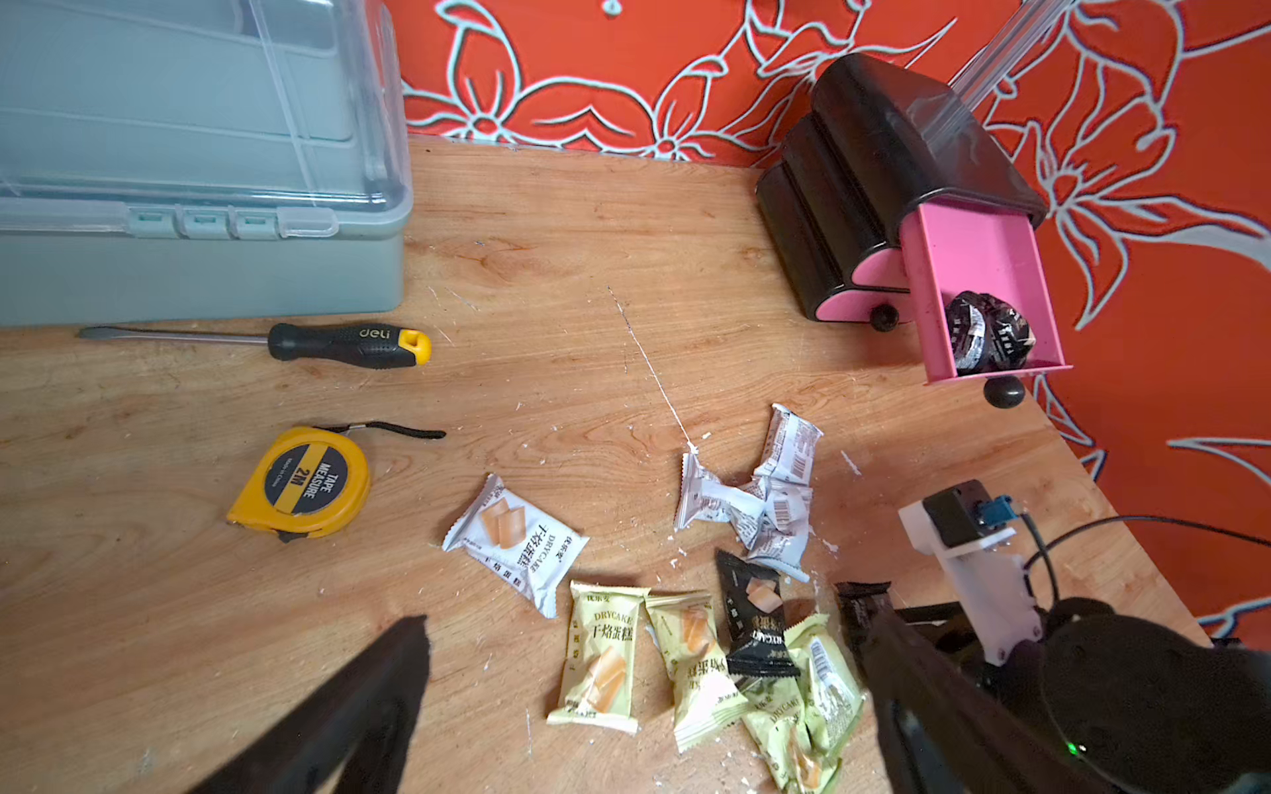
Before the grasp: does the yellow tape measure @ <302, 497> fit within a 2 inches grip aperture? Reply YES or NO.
NO
